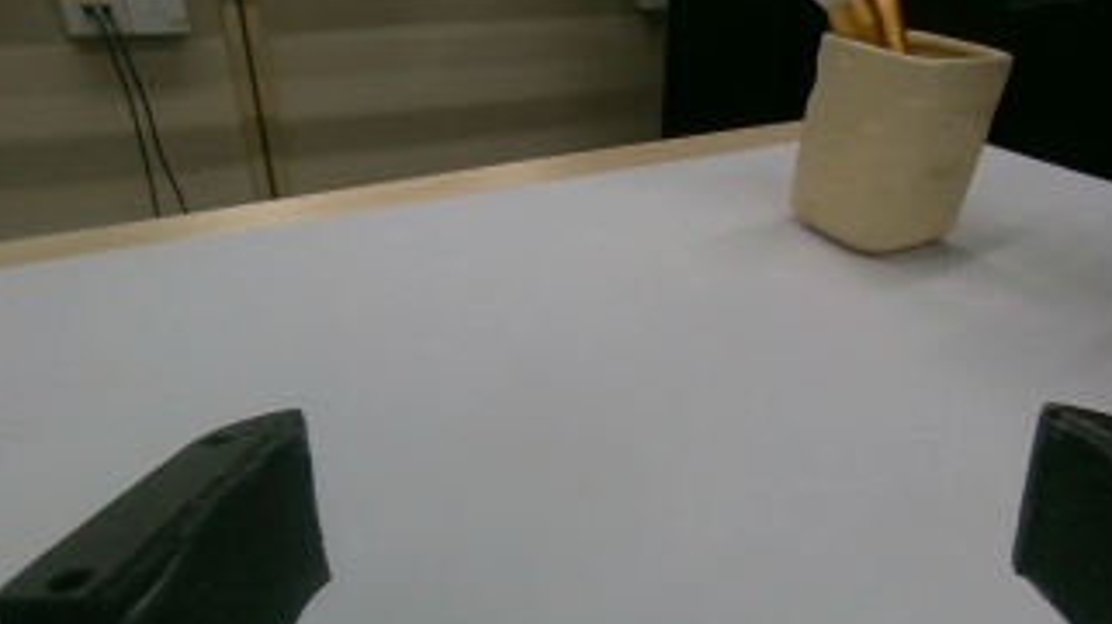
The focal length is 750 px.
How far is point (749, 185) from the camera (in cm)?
52.3
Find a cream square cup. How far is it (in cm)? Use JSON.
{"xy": [902, 105], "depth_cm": 38.3}
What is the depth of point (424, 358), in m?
0.313
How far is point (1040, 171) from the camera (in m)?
0.600
